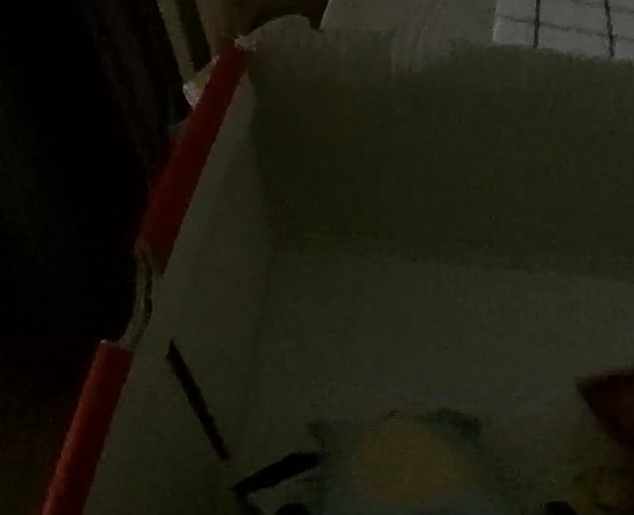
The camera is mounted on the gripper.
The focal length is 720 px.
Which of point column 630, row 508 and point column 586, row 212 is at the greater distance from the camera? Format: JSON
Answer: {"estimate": "point column 586, row 212"}
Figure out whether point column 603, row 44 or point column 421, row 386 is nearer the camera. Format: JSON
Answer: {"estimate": "point column 421, row 386"}
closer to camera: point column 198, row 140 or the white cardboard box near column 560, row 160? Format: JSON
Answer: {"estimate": "point column 198, row 140"}
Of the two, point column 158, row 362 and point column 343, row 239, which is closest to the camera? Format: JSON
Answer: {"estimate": "point column 158, row 362"}
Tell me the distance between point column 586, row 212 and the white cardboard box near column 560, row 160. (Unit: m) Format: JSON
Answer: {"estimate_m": 0.03}
